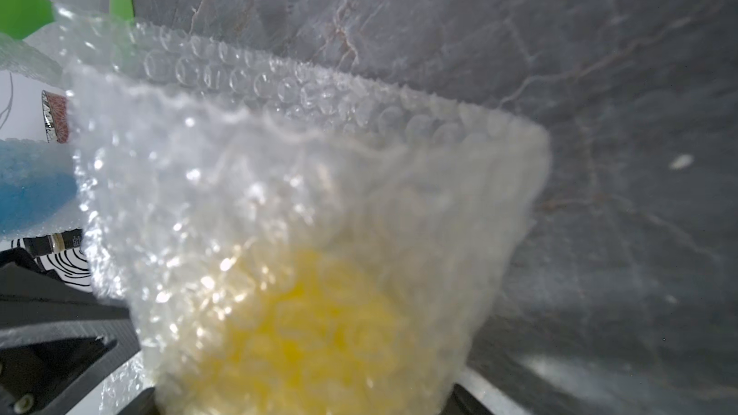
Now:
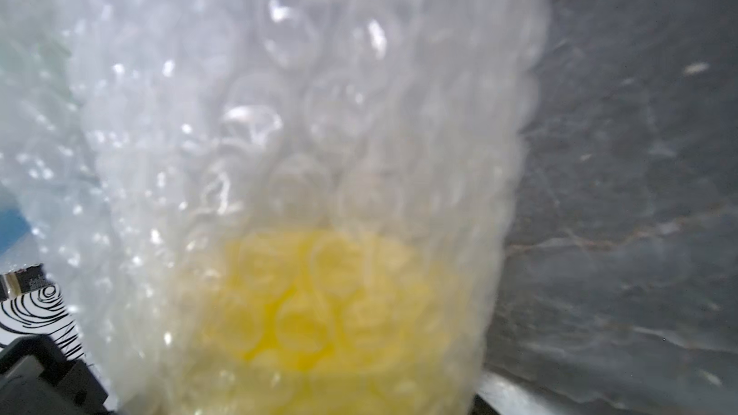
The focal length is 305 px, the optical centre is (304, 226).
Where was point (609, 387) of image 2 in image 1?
moved
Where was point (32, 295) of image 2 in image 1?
[75, 250]
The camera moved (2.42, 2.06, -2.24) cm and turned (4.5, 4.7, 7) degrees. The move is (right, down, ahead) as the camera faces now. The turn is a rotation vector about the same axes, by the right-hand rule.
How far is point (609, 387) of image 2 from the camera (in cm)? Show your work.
Match in image 1: it moved, so can't triangulate
Depth by eye ≈ 8.4 cm
